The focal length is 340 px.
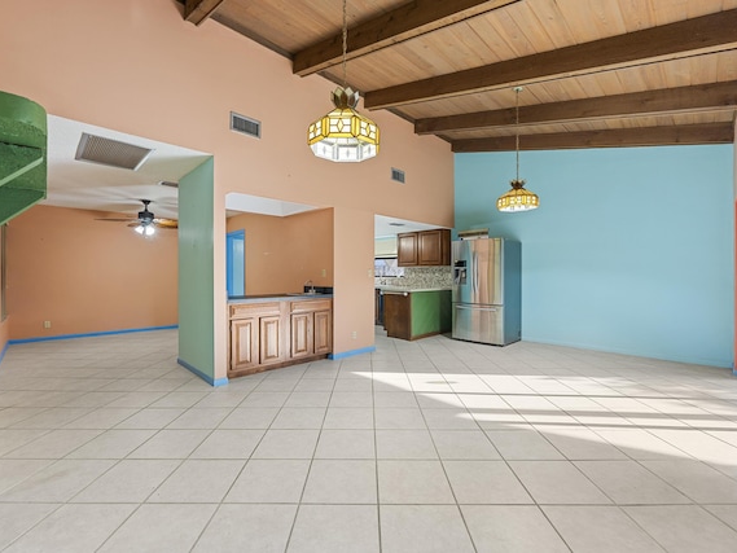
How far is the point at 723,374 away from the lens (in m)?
4.20

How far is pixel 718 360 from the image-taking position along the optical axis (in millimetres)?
4575

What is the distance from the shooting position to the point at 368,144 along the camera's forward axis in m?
2.35

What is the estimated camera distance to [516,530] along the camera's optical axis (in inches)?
63.9

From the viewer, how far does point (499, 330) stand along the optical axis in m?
5.70

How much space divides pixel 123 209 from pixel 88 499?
19.0 feet

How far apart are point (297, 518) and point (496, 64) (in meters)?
4.60

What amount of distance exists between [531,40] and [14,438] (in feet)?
18.3

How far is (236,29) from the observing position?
3.61 meters

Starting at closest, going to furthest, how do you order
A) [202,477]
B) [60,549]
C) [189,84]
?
[60,549]
[202,477]
[189,84]

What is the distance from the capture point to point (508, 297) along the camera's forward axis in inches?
228

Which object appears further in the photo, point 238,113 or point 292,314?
point 292,314

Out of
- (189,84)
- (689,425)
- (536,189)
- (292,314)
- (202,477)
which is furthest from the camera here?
(536,189)

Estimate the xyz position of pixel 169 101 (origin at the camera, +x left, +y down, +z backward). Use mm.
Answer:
(1856, -1624, -3185)

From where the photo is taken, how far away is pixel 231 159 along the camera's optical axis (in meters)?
3.66

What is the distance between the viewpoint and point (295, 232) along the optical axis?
551cm

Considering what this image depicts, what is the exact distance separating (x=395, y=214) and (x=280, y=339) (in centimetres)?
271

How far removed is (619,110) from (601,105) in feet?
0.73

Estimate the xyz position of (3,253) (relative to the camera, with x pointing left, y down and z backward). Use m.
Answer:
(5.58, -0.35, -5.22)

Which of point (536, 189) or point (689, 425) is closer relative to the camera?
point (689, 425)

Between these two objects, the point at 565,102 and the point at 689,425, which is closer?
the point at 689,425

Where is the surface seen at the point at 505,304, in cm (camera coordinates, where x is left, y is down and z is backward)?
(-227, 47, -571)

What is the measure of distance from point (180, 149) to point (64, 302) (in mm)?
4930
